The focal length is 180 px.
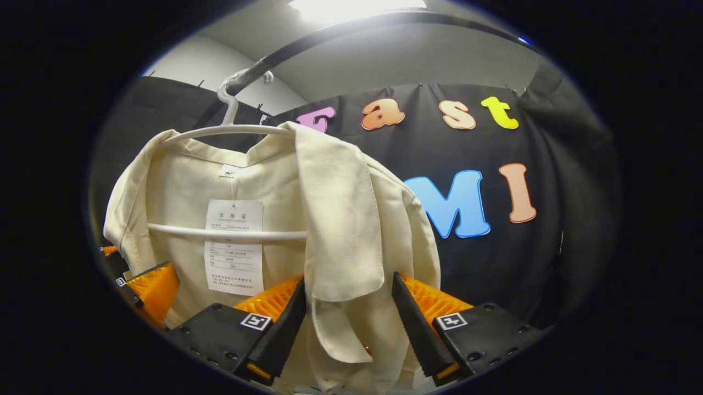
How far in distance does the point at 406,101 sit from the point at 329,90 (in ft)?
5.161

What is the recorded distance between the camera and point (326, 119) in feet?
2.911

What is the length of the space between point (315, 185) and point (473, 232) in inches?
26.10

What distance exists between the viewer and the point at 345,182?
4.17 inches

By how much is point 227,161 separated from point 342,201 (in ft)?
0.401

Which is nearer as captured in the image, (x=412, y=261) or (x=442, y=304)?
(x=442, y=304)

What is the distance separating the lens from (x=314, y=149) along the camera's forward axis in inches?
4.25

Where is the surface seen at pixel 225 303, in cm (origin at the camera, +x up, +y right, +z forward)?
(-9.7, -10.6, 9.1)

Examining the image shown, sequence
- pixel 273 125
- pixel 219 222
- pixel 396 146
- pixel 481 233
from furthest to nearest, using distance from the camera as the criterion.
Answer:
1. pixel 273 125
2. pixel 396 146
3. pixel 481 233
4. pixel 219 222

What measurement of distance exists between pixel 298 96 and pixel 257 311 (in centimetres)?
249.5

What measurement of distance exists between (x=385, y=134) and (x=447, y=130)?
287mm

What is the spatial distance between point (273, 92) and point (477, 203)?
219.1 cm

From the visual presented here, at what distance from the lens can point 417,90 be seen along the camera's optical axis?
72.9 centimetres

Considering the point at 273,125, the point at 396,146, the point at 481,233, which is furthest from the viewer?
the point at 273,125

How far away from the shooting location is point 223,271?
0.099 metres

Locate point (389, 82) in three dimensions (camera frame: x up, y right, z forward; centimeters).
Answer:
(165.5, 44.8, 163.7)

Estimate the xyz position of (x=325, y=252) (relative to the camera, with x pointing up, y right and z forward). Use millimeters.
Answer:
(-30, -14, 87)

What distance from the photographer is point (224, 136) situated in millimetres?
772

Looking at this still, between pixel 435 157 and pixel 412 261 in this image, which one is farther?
pixel 435 157

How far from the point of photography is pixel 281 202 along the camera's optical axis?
0.132 m

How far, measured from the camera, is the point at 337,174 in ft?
0.348

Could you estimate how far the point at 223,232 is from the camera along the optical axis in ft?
0.347

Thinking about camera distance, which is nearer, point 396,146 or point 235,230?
point 235,230
